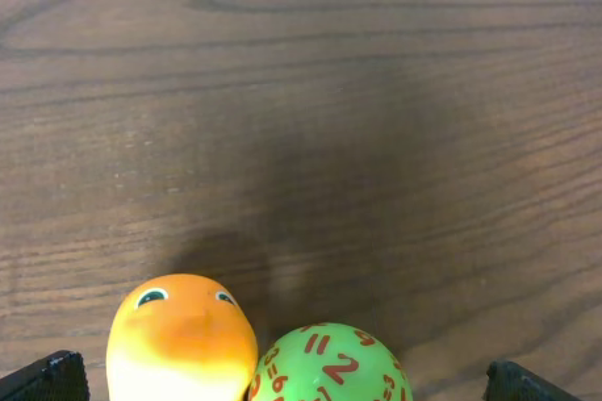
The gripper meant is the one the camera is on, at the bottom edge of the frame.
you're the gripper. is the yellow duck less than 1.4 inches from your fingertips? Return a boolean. False
